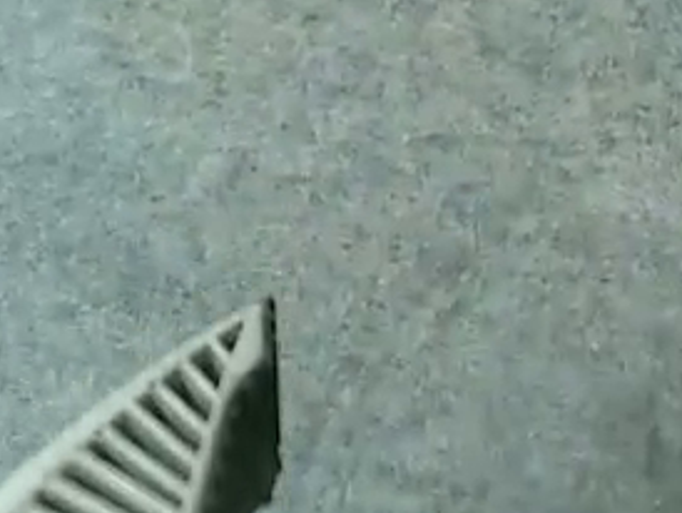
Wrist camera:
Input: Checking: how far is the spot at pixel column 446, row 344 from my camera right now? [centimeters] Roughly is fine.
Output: The camera is 32cm from the spot at pixel column 446, row 344.
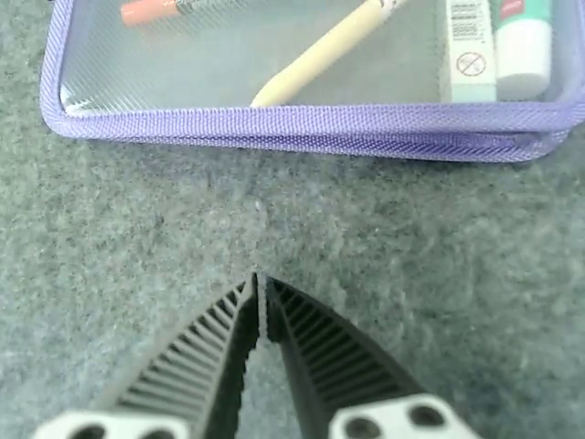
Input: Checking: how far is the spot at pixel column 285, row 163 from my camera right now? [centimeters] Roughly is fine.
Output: The camera is 17cm from the spot at pixel column 285, row 163.
